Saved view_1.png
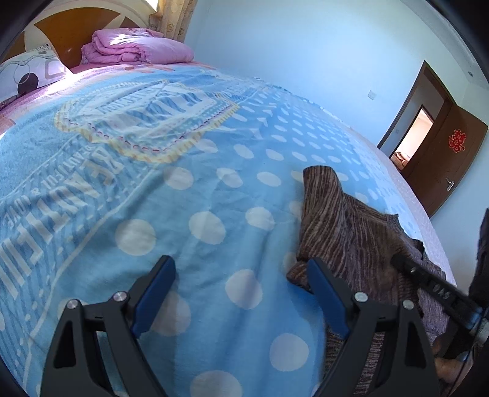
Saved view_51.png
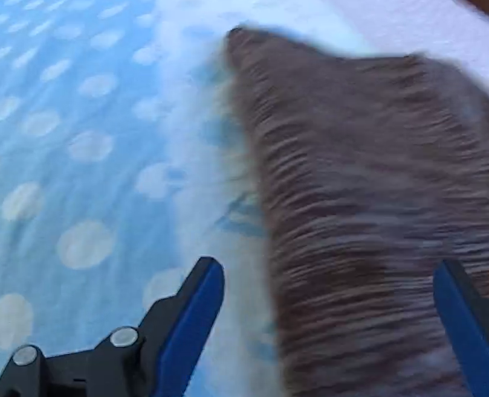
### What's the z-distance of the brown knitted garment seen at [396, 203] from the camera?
Roughly 18.1 centimetres.

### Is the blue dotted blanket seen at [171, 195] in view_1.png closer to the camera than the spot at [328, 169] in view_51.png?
Yes.

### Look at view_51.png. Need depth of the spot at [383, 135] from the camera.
Roughly 22.2 centimetres.

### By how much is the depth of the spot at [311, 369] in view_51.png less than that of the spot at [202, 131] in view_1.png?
11.4 centimetres.

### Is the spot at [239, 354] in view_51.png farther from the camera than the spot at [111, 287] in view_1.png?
Yes.

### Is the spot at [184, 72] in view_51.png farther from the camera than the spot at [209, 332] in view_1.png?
Yes.

